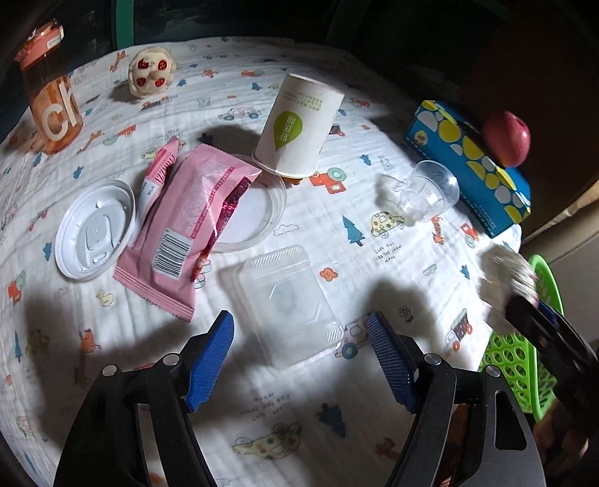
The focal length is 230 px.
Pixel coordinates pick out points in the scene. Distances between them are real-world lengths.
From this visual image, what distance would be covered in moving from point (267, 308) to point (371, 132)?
0.954 feet

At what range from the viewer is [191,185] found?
0.455ft

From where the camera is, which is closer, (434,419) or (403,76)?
(434,419)

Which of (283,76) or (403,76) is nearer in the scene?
(283,76)

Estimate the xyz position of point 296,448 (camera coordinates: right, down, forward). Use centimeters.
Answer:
(-0.1, 13.6, 12.0)

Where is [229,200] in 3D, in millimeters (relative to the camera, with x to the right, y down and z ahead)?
(-50, -39, 157)

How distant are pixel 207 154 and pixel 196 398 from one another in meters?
0.16

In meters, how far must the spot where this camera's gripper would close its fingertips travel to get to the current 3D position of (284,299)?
0.04

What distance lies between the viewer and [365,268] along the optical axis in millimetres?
196

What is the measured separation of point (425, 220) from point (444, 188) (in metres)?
0.04

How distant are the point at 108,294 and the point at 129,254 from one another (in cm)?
3.8

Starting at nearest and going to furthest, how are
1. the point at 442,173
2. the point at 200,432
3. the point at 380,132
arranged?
1. the point at 200,432
2. the point at 442,173
3. the point at 380,132

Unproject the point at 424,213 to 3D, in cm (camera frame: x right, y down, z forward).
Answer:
(13.1, -4.4, 21.3)

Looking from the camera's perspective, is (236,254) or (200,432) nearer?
(200,432)

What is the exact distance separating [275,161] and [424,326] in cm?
19.6

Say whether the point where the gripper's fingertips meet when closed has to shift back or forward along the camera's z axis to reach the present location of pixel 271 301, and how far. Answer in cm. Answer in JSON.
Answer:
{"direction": "forward", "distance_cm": 3.6}

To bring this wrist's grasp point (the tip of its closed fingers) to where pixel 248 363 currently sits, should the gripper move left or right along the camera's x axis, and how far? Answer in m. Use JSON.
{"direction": "left", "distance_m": 0.034}

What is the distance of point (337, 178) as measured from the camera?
0.773ft

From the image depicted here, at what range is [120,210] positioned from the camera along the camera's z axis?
0.16 m

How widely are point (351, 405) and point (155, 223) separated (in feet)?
0.63

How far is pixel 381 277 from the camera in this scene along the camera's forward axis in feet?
0.64

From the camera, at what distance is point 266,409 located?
5.13 inches

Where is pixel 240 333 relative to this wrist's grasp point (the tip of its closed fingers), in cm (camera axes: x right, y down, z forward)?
(-4.0, 2.0, 2.0)

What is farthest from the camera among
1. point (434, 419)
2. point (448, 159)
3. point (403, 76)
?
point (403, 76)

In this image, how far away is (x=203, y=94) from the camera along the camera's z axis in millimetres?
258

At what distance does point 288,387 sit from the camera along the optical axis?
141 millimetres

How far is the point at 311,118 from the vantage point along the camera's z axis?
0.16 m
